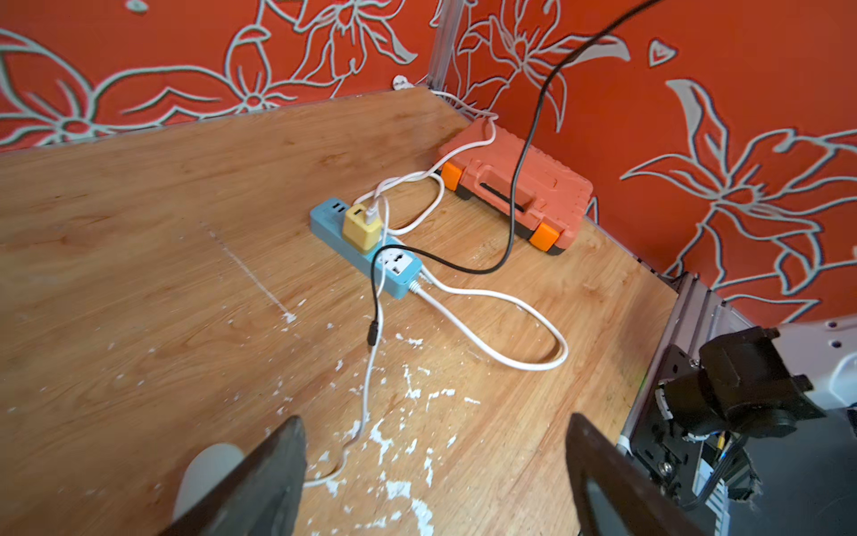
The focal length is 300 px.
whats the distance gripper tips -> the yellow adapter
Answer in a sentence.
Measured from the fingertips, the yellow adapter is 10.9 in away.
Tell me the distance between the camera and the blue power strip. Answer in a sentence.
The camera's distance to the blue power strip comes out to 15.1 in.
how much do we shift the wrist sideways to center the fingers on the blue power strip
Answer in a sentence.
The lateral move that lines the hand up with the blue power strip is 1.5 in to the left.
